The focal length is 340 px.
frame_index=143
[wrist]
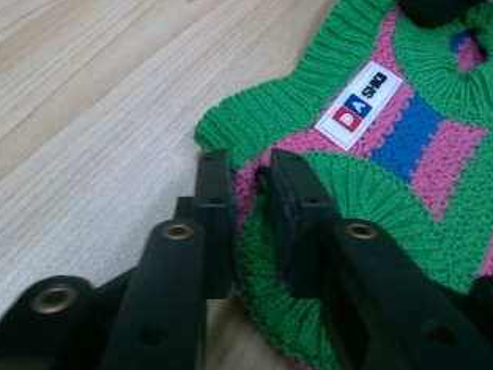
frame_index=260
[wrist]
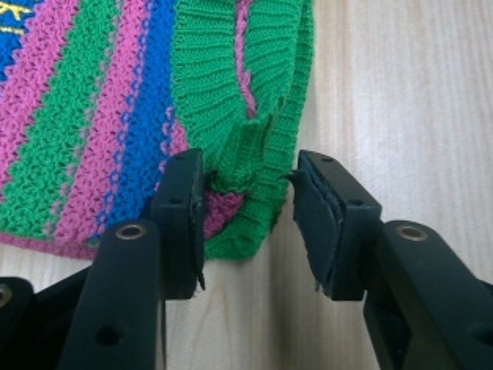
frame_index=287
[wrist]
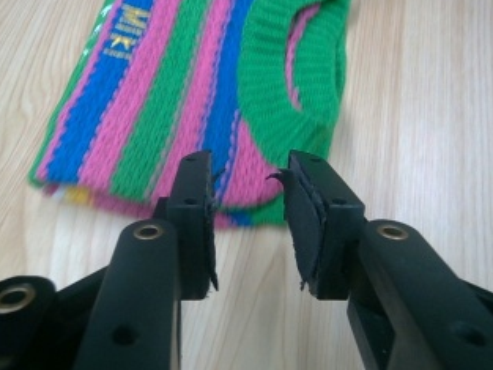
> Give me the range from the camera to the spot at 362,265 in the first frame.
6.2 centimetres.
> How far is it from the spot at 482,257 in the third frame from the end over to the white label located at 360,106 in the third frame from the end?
My estimate is 6.1 centimetres.
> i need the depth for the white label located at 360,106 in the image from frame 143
About 12.5 centimetres.
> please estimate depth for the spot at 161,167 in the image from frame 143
Depth: 11.6 centimetres.
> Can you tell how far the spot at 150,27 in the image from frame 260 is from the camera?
Looks like 13.6 centimetres.
